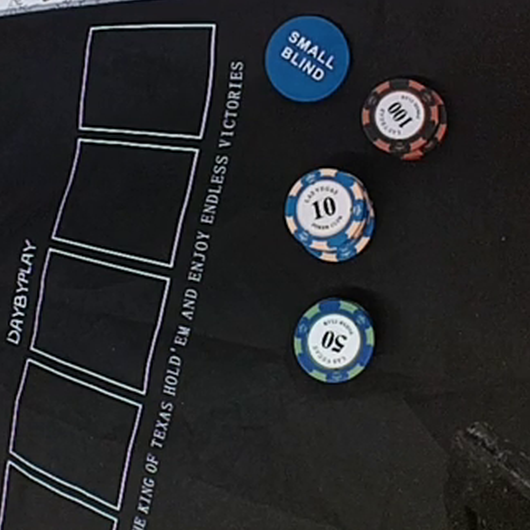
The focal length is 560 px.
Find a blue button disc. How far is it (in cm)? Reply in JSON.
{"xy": [309, 56], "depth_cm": 30.0}
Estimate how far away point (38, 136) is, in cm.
39.1
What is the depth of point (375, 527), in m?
0.230
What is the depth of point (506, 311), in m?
0.231
